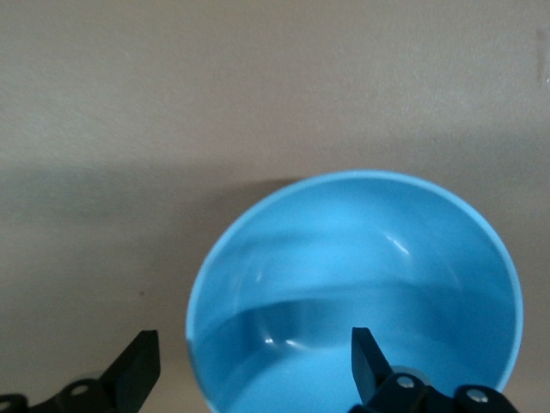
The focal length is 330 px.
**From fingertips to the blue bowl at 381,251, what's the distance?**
~77mm.

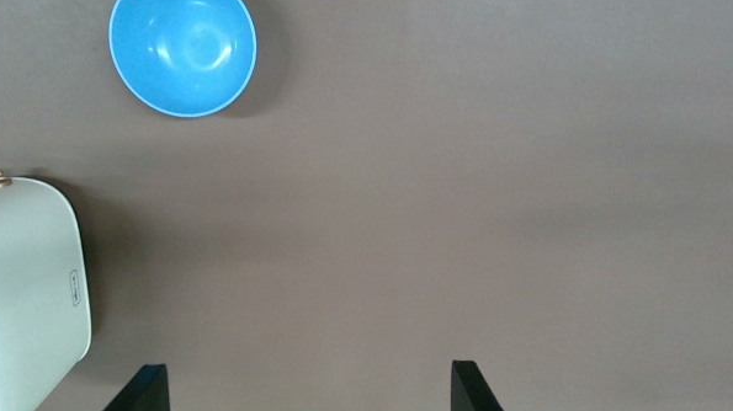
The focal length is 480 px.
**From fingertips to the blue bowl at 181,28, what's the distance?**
~416mm.

